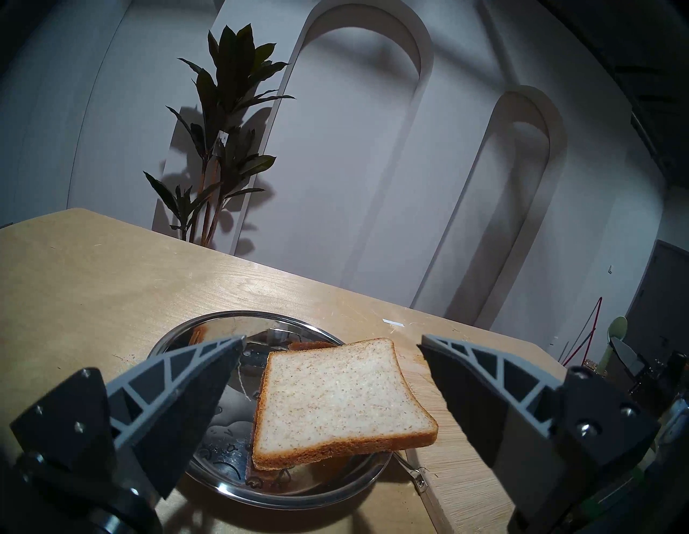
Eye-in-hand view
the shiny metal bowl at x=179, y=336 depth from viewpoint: 0.7 feet.
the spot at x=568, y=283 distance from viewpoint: 6.8 feet.
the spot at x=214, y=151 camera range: 4.2 feet.
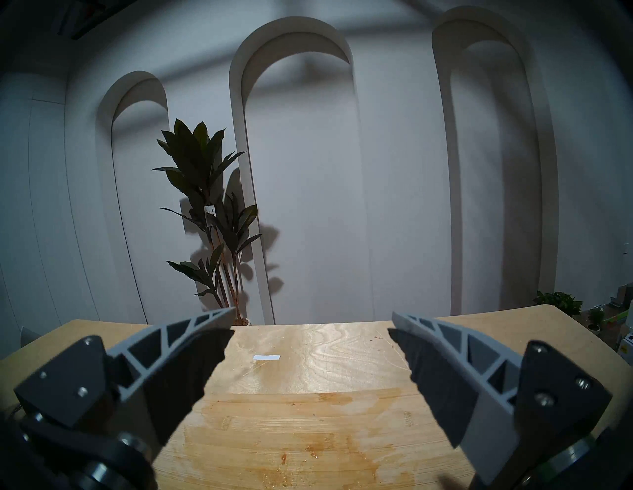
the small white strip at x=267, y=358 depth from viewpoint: 1.2 feet.
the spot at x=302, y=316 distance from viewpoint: 6.2 feet.
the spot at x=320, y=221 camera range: 5.7 feet.
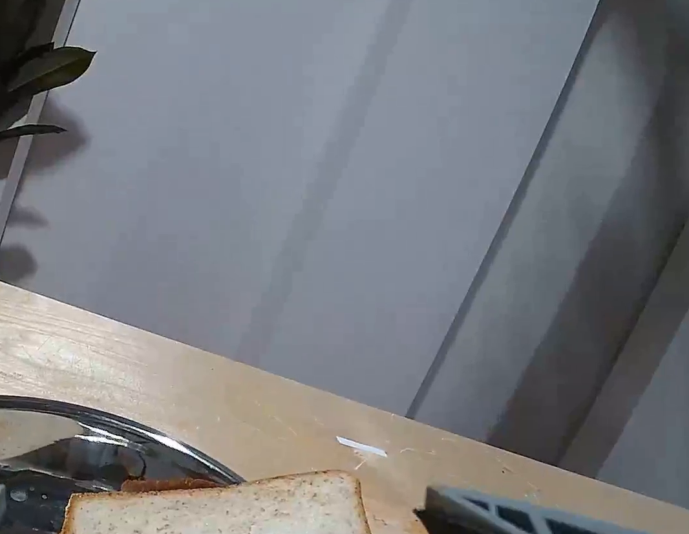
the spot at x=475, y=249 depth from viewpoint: 6.1 feet.
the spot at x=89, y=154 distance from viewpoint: 5.5 feet.
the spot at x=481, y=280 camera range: 6.9 feet.
